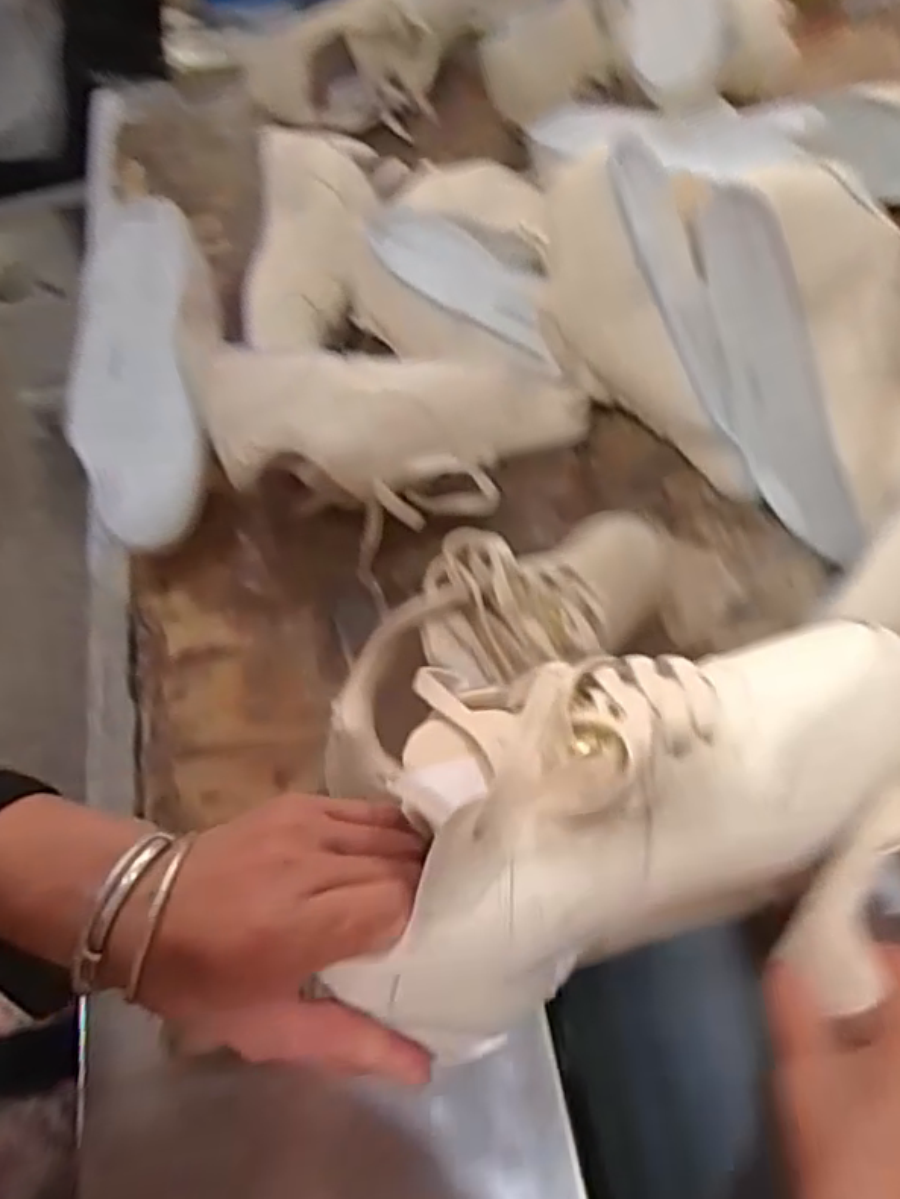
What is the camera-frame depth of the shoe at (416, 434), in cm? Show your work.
Edges: (201, 400), (588, 427)
Actual size across the line of sight ≈ 24.6 cm
Size in the image = √((588 - 201)² + (427 - 400)²) = 388 px
Focal length ≈ 860 px
Depth = focal length × actual size / size in the image = 860 × 24.6 / 388 = 54.5 cm
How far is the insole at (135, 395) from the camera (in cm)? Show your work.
Edges: (137, 199), (135, 551)
Actual size across the line of sight ≈ 24.5 cm
Size in the image = √((137 - 135)² + (551 - 199)²) = 352 px
Depth = focal length × actual size / size in the image = 860 × 24.5 / 352 = 59.9 cm
